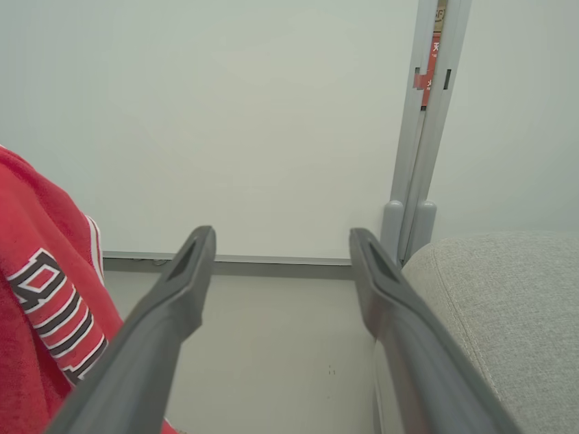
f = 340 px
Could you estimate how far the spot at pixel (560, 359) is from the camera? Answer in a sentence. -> The distance from the camera to the spot at pixel (560, 359) is 259 millimeters.
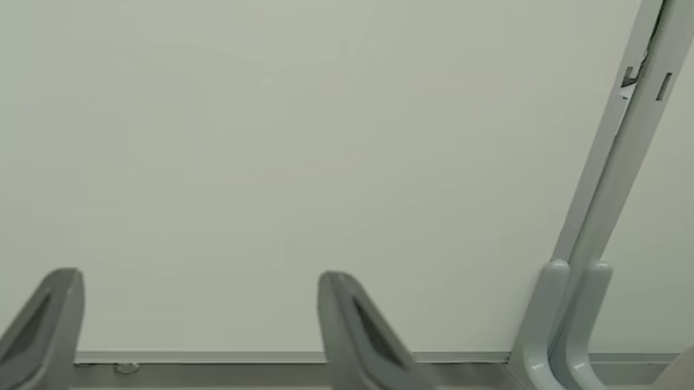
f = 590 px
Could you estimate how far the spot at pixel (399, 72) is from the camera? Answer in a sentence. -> The distance from the camera to the spot at pixel (399, 72) is 725 millimeters.
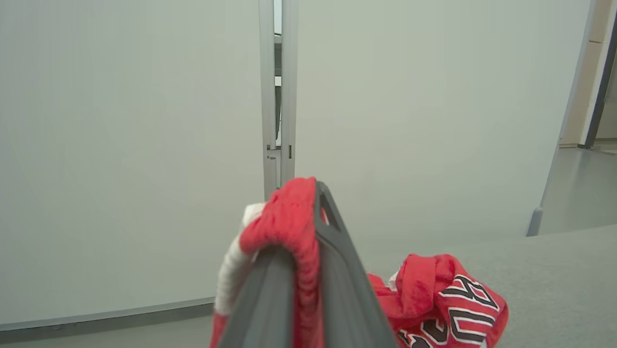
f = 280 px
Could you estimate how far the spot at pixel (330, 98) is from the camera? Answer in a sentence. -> The distance from the camera to the spot at pixel (330, 98) is 699 millimeters.
